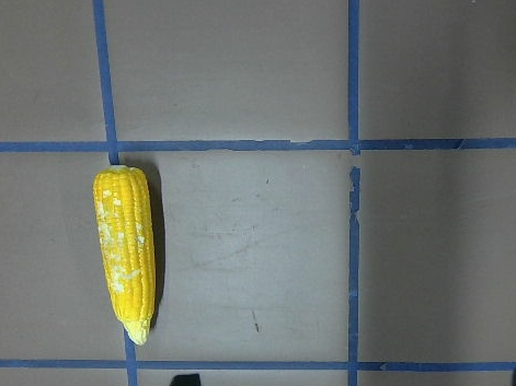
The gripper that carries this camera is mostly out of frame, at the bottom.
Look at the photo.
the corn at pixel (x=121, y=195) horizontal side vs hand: left
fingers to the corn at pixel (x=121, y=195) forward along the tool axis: 30.1 centimeters
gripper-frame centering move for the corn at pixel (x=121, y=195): left: 18.8 centimeters and up: 3.0 centimeters
